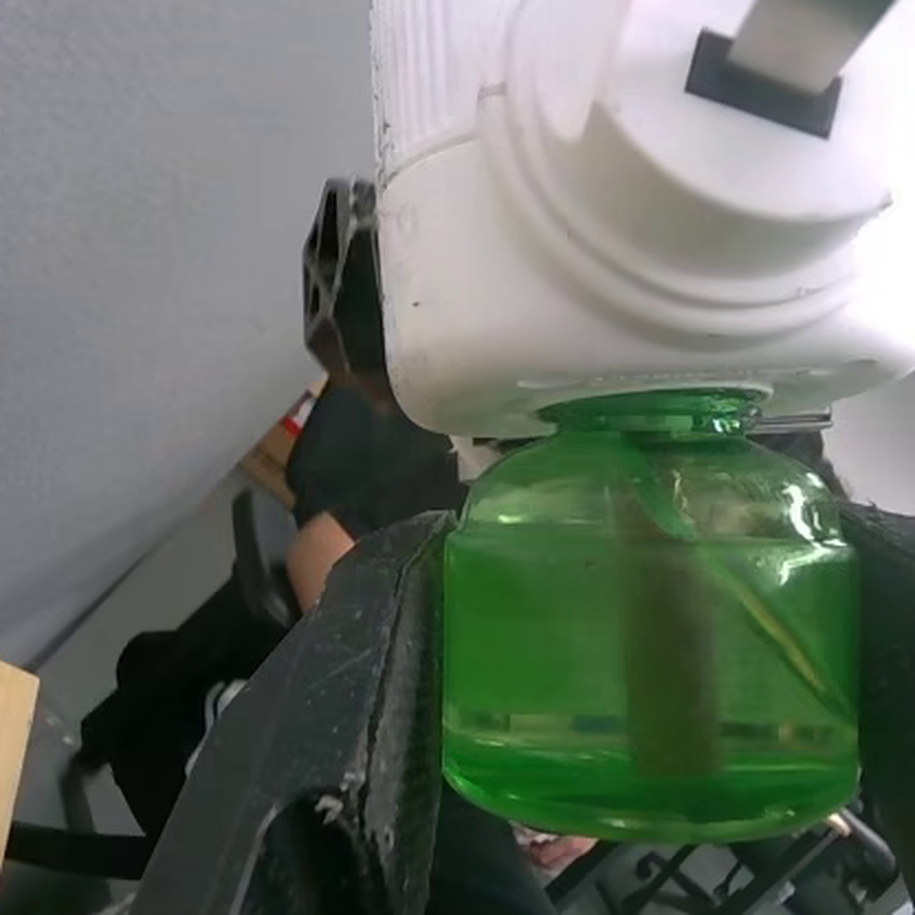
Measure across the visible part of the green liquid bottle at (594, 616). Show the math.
True size ≈ 4.1 cm
Opposite edges: (445, 616), (856, 616)
Apparent size = 856 - 445 = 411 px
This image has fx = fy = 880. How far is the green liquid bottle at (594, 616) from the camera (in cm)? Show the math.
Distance from the camera = focal length * true size / apparent size = 880 * 4.1 / 411 = 8.8 cm
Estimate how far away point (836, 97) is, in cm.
6.7
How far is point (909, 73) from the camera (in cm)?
6.9
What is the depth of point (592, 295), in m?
0.07
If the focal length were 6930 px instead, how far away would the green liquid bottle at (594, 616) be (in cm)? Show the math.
Distance from the camera = focal length * true size / apparent size = 6930 * 4.1 / 411 = 69.1 cm
